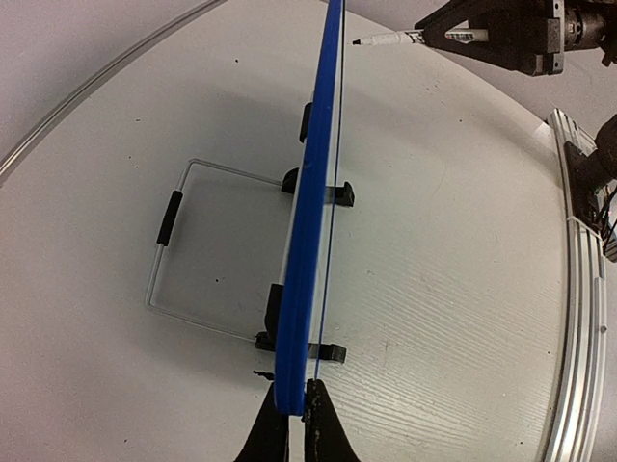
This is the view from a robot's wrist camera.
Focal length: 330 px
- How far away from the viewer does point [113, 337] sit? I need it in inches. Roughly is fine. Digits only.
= 9
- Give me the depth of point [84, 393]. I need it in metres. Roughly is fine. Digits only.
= 0.21
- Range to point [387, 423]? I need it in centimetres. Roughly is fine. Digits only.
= 25
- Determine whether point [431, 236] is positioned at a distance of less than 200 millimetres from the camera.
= No.
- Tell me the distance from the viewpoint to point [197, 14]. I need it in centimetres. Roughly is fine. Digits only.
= 49
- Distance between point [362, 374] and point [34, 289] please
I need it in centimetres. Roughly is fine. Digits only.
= 32
